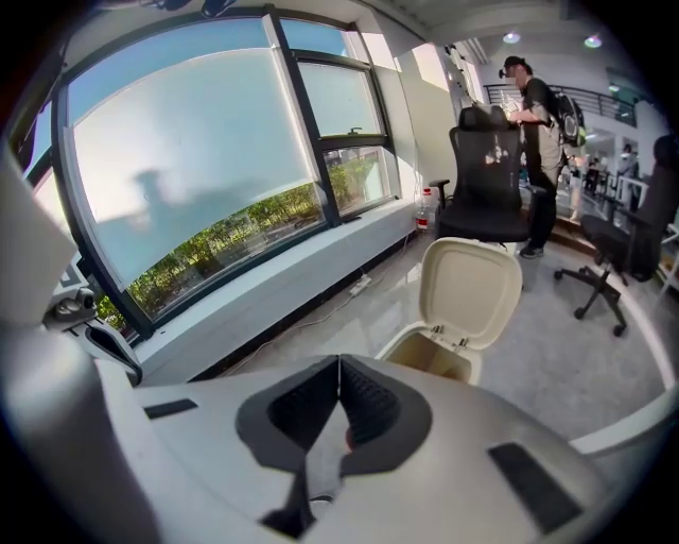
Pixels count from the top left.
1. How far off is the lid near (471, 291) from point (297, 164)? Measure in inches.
roughly 50.4 inches
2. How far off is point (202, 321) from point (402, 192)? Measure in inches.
roughly 79.9 inches
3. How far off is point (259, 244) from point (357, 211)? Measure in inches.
roughly 35.1 inches
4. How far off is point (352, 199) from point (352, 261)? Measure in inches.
roughly 27.7 inches
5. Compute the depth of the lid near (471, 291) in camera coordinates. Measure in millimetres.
Somewhere near 253 millimetres.
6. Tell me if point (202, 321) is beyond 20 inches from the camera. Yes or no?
yes
